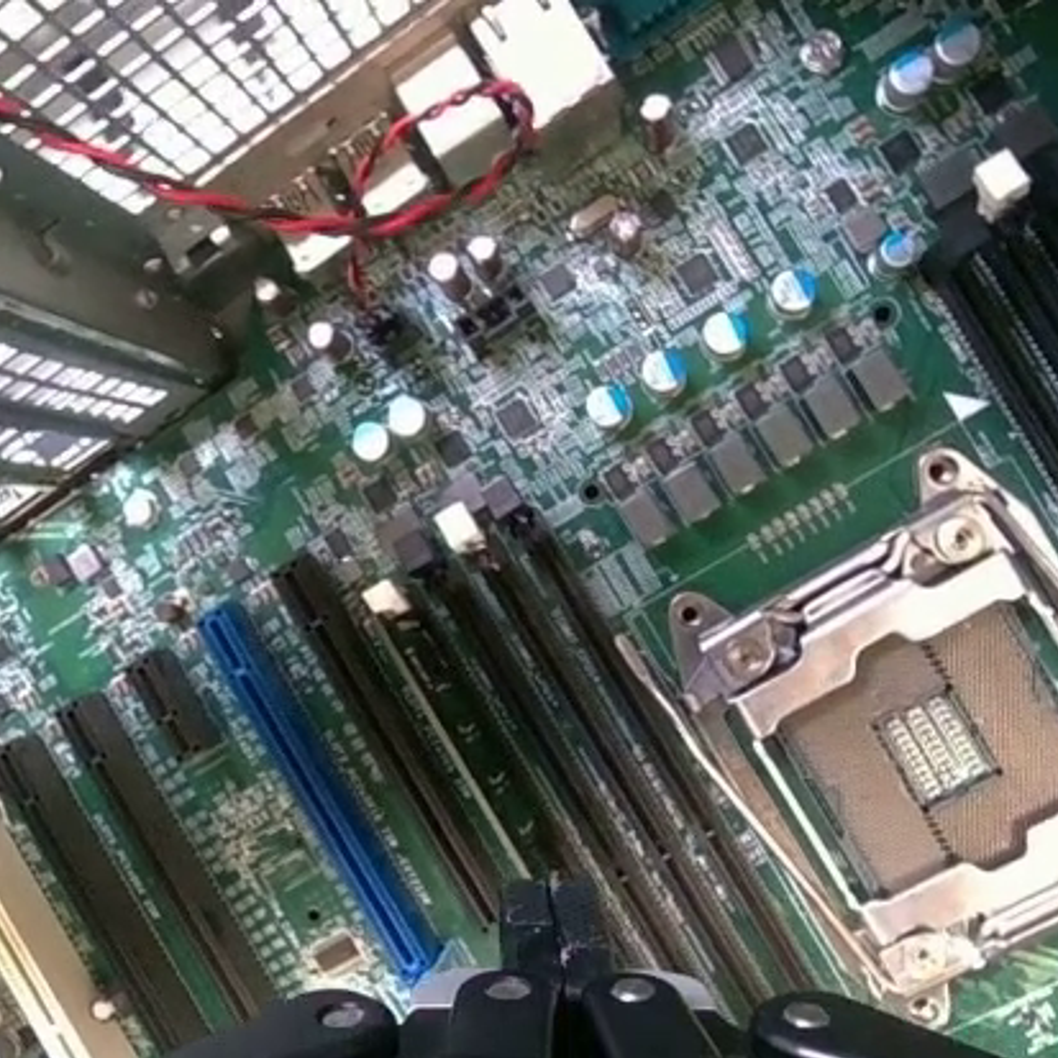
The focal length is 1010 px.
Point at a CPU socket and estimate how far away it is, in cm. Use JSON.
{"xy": [974, 769], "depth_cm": 19.8}
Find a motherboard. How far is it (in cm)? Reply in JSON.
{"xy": [736, 544], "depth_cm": 20.5}
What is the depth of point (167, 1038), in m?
0.228
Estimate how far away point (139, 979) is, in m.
0.226
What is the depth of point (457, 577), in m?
0.214
